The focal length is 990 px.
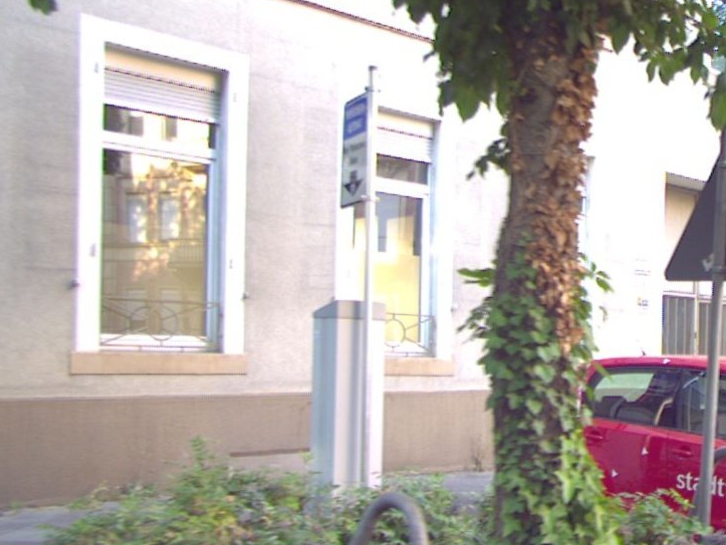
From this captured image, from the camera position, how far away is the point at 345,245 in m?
10.1

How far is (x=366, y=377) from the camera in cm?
681

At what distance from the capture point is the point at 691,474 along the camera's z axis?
247 inches

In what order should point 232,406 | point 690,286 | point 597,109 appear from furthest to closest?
point 690,286, point 232,406, point 597,109

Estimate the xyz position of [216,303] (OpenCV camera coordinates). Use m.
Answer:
(-1.28, 0.29, 9.54)

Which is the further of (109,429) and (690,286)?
(690,286)

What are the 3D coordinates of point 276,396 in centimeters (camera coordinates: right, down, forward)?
(-78, 111, 953)

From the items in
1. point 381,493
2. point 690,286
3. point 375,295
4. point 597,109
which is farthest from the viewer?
point 690,286

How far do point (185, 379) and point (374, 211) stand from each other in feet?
10.0

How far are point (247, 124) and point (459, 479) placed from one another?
3805mm

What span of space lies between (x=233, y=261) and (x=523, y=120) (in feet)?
19.7

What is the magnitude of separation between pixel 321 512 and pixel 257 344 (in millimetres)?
3726

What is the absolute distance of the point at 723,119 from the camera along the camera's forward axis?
12.2ft

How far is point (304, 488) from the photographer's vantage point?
6322mm

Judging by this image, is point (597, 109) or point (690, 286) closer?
point (597, 109)

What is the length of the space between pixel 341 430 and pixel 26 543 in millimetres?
2112

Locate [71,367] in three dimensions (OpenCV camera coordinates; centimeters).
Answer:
(-228, 75, 863)

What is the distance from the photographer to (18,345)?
8.45m

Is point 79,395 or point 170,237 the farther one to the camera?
point 170,237

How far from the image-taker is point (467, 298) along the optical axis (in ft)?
35.5

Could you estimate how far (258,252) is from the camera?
956 cm

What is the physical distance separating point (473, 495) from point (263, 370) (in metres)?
2.24

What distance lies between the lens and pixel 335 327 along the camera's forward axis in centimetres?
686
